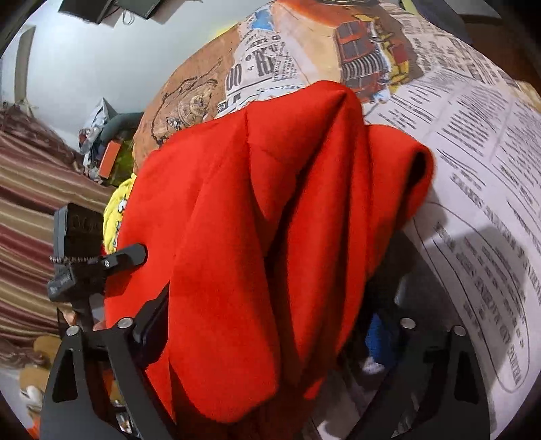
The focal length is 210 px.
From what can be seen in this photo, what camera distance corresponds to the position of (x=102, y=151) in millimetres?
1098

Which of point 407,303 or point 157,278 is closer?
point 407,303

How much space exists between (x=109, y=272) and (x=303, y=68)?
1.087 feet

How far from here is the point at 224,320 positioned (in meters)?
0.061

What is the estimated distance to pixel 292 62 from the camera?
233mm

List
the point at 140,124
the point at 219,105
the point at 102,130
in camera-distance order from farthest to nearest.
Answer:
the point at 102,130 → the point at 140,124 → the point at 219,105

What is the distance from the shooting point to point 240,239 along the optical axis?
0.210 ft

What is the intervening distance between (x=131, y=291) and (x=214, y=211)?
0.491 ft

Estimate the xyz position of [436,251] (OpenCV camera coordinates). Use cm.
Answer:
(8.7, 1.4, 7.8)

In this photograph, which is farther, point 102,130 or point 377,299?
point 102,130

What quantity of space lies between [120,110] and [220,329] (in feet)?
6.309

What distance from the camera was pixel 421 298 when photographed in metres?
0.078

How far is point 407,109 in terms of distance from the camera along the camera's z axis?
10.3 centimetres

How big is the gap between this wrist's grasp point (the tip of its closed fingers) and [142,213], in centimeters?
11.7

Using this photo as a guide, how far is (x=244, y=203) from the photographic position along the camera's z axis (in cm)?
6.6

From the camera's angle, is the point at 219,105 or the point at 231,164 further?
the point at 219,105

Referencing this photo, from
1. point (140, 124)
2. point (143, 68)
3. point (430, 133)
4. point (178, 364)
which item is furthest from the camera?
point (143, 68)

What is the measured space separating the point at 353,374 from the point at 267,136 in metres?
0.121

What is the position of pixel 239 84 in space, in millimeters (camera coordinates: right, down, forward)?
(-36, -207, 261)

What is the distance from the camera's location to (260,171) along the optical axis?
6.6 centimetres

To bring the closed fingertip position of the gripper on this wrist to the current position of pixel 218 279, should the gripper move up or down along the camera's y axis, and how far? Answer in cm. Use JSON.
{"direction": "up", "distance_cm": 1.9}

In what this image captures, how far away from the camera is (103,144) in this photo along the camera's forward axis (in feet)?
3.590

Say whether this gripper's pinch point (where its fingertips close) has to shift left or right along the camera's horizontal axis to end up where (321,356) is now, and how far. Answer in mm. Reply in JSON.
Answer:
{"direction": "right", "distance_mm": 22}

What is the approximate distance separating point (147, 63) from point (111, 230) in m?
1.182

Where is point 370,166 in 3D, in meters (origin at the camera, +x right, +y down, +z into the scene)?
(0.039, -0.021, 0.068)

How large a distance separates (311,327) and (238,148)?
0.065 metres

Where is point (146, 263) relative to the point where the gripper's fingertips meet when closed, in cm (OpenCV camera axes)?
(-9.9, -0.3, 2.3)
